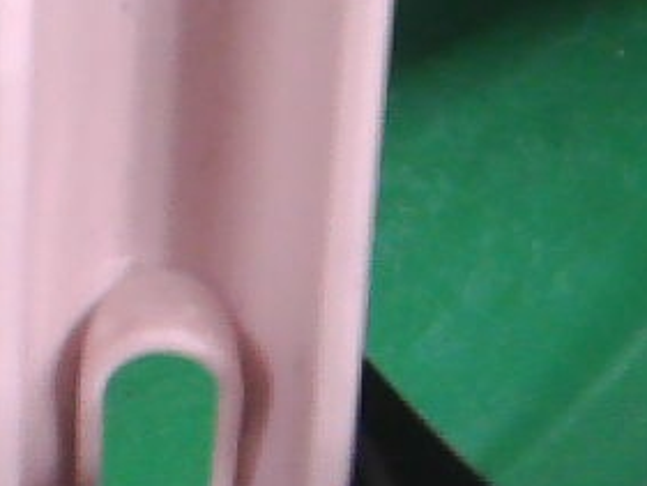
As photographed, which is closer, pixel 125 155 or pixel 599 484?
pixel 125 155

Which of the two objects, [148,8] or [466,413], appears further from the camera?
[466,413]

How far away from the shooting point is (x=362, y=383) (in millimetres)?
105

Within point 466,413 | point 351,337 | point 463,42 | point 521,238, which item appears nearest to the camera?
point 351,337

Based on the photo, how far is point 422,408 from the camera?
0.21 m

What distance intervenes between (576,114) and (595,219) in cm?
2.1

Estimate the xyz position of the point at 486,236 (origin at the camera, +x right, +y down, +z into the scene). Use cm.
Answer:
(2.6, -0.1, 19.4)

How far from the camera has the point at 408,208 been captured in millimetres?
188

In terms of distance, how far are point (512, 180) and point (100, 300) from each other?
9.5cm

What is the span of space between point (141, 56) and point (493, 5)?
0.251 ft

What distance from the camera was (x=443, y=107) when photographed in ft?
0.59

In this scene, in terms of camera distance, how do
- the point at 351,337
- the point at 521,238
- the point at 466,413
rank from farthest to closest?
the point at 466,413, the point at 521,238, the point at 351,337

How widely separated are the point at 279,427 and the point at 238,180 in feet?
0.08

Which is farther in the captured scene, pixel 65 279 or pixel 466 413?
pixel 466 413

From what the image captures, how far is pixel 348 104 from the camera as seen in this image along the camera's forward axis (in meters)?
0.10

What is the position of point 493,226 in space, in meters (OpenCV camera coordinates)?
(0.027, -0.003, 0.193)

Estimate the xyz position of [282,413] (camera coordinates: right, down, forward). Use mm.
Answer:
(-4, 15, 102)

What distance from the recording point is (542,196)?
0.19 metres

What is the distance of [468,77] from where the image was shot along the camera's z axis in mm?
177

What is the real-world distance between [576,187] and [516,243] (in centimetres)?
1.3

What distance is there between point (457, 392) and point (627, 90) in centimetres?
6.3

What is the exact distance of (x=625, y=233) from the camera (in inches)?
7.76

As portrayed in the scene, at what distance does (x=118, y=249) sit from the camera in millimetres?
113
